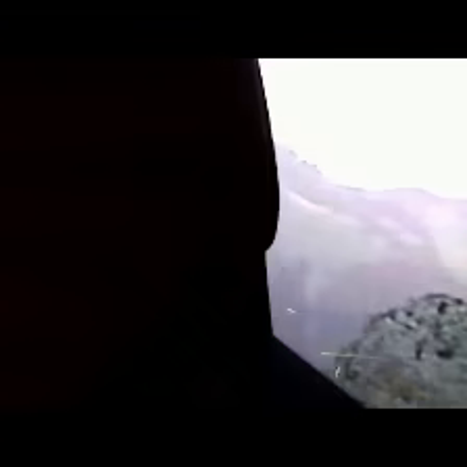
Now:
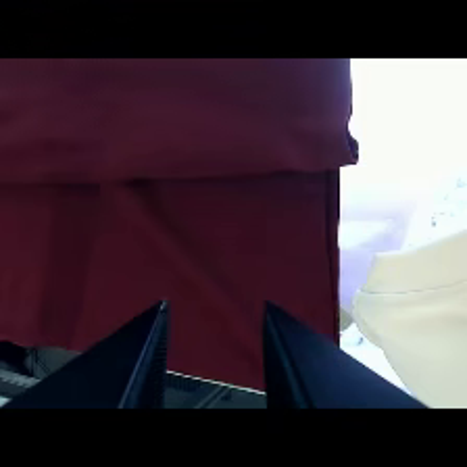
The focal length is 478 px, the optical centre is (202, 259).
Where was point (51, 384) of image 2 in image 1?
on the gripper
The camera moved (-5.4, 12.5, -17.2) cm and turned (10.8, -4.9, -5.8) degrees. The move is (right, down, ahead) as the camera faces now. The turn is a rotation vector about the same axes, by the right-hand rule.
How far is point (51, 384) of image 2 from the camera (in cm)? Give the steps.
In image 1: it moves with the camera, so can't triangulate
Estimated depth ~ 10.5 cm
